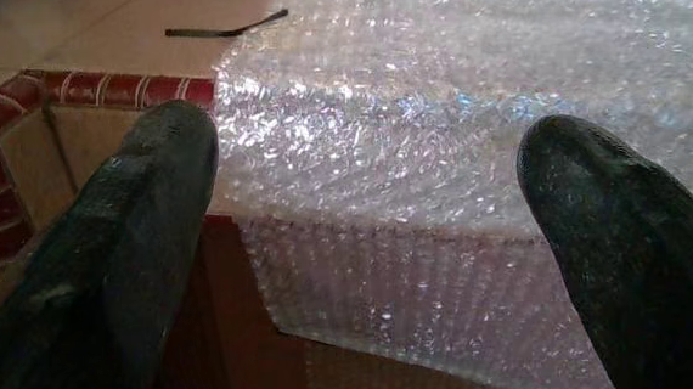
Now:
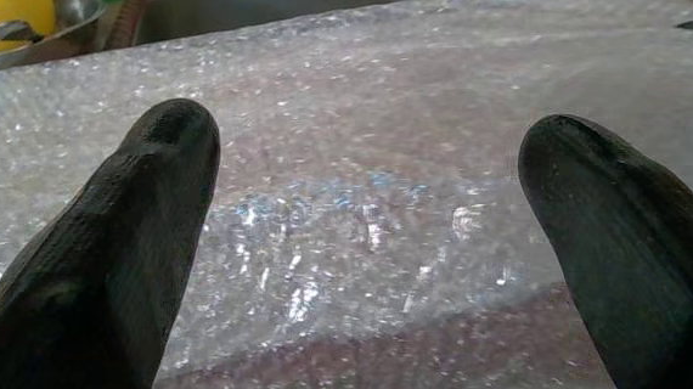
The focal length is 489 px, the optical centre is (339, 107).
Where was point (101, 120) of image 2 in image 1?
[446, 11]
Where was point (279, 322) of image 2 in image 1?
hidden
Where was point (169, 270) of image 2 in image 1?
on the gripper
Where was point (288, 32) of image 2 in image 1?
out of view
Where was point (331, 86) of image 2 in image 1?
[670, 23]
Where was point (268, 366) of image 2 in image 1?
hidden
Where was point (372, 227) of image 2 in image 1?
out of view
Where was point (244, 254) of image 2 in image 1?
hidden
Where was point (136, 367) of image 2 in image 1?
on the gripper
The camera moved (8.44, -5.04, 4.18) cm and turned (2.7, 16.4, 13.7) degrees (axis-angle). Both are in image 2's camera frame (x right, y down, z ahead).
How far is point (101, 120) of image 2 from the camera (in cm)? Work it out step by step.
Same point in image 1: (446, 11)
Lens distortion: small
With the camera's turn undone = (446, 11) rotated by (-2.7, -16.4, -13.7) degrees = (283, 30)
Parallax in x = 283 - 101 = 182 px
Pixels from centre = 283 - 339 = -56 px
Depth = (focal length · move right - pixels from centre · move ahead) / parallax = (489 · 8.44 - (-56) · 4.18) / 182 = (4127.16 - (-234.08)) / 182 = 4361.24 / 182 = 24.0 cm
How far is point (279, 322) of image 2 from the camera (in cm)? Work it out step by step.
Same point in image 1: hidden, so can't triangulate
Estimated depth ≈ 18.2 cm
